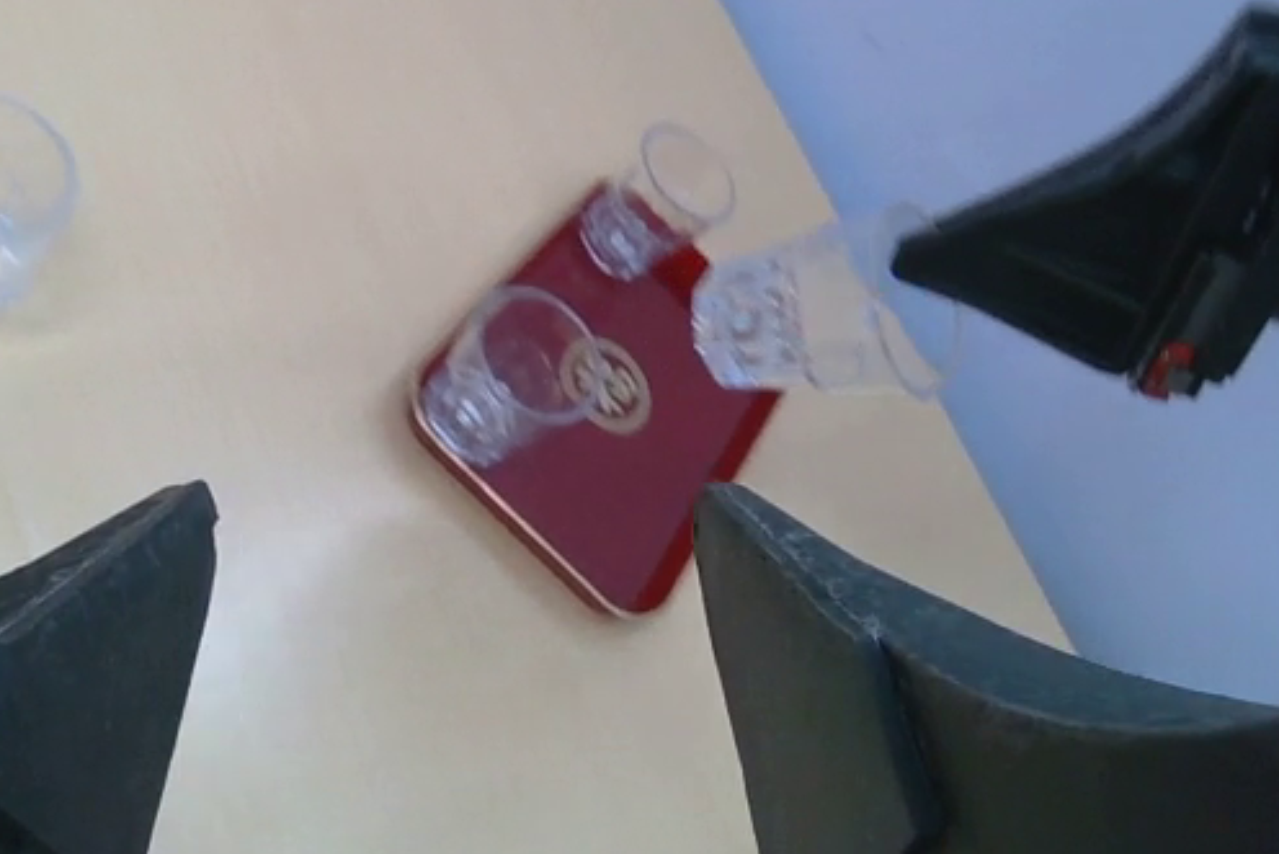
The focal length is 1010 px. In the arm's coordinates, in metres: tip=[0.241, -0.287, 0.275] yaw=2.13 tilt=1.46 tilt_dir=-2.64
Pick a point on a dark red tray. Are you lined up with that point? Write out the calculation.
Dark red tray: at (599, 496)
Going straight down, the gripper lands at: (106, 797)
Offset right in the image ~ 0.210 m
Offset up in the image ~ 0.160 m
Image right, in the arm's axes = (cos(yaw), sin(yaw)) = (cos(2.13), sin(2.13)) = (-0.531, 0.848)
Image up, in the arm's axes = (-sin(yaw), cos(yaw)) = (-0.848, -0.531)
Move = offset right * image right + offset up * image up = 0.210 * (-0.531, 0.848) + 0.160 * (-0.848, -0.531) = (-0.247, 0.093) m
New position = tip + move = (0.241, -0.287) + (-0.247, 0.093) = (-0.006, -0.194) m
Distance to move = sqrt((-0.247)**2 + 0.093**2) = 0.264 m
Lined up (within 0.02 m)? 0.264 >= 0.02, so no
